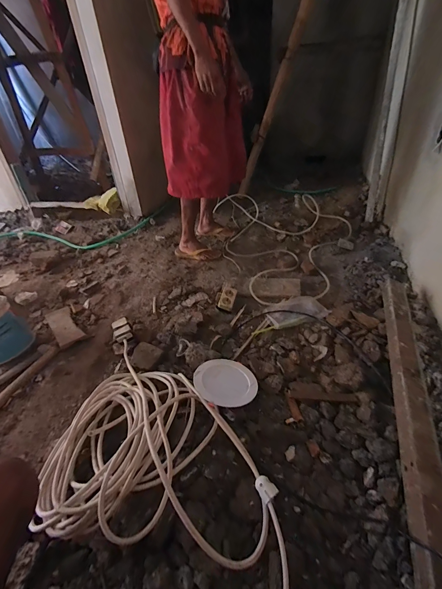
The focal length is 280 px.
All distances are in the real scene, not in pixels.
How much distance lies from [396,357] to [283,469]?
41.6 cm

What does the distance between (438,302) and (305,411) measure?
57.3cm

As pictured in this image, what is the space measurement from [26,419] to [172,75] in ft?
4.05

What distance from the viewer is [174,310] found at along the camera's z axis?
3.779 feet

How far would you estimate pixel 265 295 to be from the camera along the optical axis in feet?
3.69

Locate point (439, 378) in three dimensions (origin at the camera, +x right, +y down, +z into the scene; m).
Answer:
(0.605, 0.234, 0.769)

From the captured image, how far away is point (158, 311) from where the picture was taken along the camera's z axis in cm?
116.5

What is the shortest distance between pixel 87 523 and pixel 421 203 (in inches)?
57.07

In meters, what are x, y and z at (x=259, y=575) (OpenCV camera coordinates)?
(0.070, 0.510, 0.505)

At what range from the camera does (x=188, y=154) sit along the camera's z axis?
3.715 ft

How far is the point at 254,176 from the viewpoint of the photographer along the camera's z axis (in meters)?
2.33

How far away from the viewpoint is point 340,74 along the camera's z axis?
1.96 meters

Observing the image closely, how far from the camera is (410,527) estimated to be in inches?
19.66

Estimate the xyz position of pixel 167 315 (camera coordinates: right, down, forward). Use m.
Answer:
(-0.218, 0.087, 1.139)

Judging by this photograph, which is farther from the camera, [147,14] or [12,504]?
[147,14]

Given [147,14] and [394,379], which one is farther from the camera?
[147,14]

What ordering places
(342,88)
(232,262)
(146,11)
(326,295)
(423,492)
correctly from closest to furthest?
(423,492) < (326,295) < (232,262) < (146,11) < (342,88)

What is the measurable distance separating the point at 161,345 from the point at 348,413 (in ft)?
2.07

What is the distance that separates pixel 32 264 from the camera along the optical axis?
1.60 meters

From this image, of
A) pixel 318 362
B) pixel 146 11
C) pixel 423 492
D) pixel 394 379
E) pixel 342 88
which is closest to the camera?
pixel 423 492

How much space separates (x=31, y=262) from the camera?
5.333 feet

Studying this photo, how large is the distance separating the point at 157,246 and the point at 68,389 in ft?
3.13

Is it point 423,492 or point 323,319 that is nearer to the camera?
point 423,492
